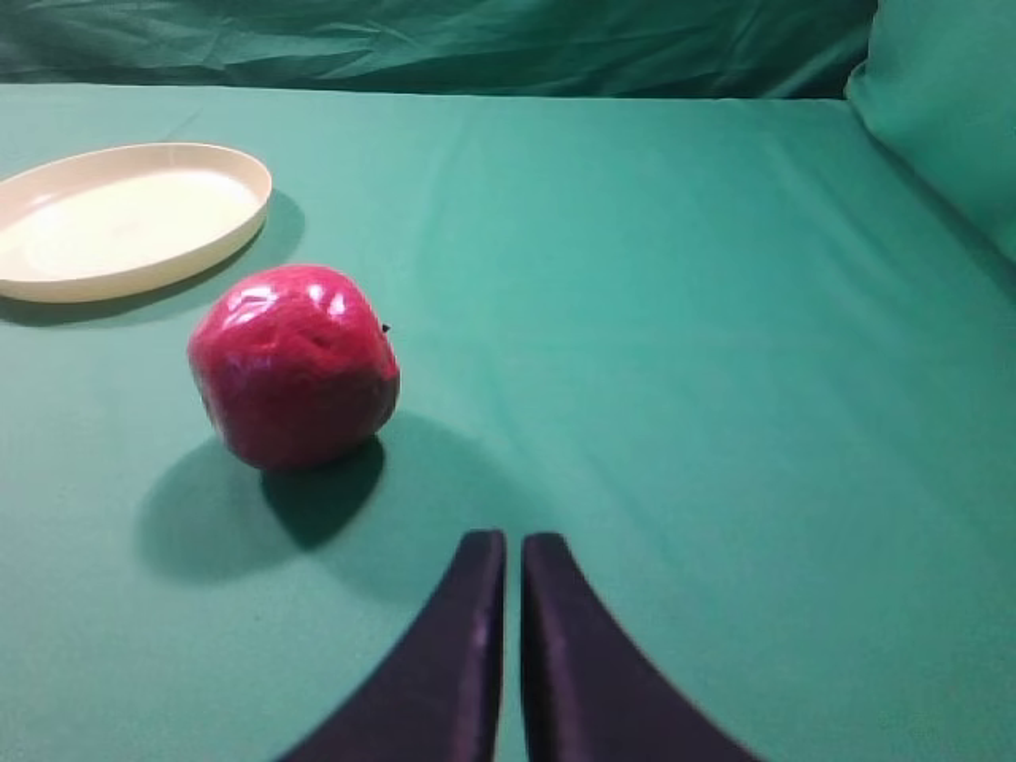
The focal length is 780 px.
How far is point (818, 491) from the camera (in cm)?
30.5
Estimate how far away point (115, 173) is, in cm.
52.6
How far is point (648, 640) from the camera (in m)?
0.254
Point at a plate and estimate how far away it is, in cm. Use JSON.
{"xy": [121, 221], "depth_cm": 47.5}
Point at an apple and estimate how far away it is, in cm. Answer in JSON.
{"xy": [294, 369], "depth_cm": 27.0}
